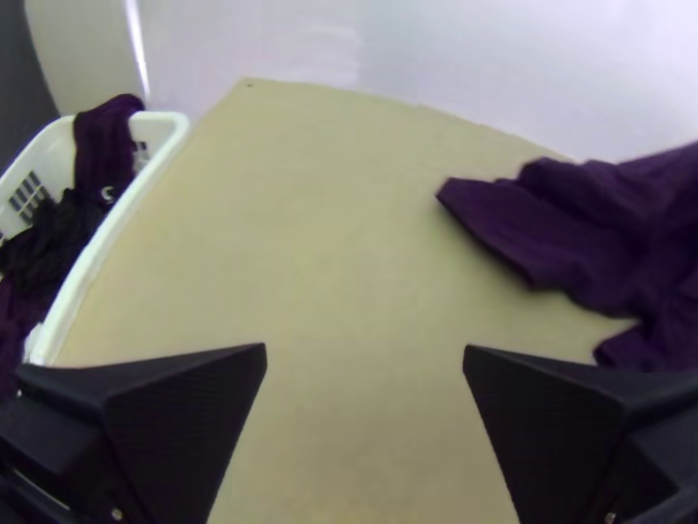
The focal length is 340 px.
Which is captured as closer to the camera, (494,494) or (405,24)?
(494,494)

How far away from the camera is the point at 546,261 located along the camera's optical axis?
0.258m

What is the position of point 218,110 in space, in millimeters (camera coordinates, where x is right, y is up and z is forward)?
(-176, 203, 392)

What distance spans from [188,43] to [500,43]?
588 mm

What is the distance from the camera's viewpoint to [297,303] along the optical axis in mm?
252

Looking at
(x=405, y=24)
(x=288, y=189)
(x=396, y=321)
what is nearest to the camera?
(x=396, y=321)

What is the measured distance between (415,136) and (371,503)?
0.377 meters

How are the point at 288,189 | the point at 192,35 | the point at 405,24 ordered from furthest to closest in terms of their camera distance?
the point at 192,35 > the point at 405,24 > the point at 288,189

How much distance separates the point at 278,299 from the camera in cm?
25.2

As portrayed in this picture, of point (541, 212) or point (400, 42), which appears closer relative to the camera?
point (541, 212)

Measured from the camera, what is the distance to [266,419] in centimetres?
20.2

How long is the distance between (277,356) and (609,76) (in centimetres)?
62.4

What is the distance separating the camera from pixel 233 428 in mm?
82

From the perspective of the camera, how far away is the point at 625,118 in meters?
0.403

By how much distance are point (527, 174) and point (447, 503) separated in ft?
0.967

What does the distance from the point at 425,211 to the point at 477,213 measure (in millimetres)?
53

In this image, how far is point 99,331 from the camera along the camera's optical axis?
220mm

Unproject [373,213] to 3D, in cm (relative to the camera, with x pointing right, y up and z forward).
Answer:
(2.3, 4.4, 30.6)

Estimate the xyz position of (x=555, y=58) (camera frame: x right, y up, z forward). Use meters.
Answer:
(0.325, 0.328, 0.385)

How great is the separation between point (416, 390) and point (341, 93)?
390 mm

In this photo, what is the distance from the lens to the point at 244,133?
36.3cm

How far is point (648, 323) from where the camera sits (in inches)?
9.56

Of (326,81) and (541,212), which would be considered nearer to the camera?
(541,212)
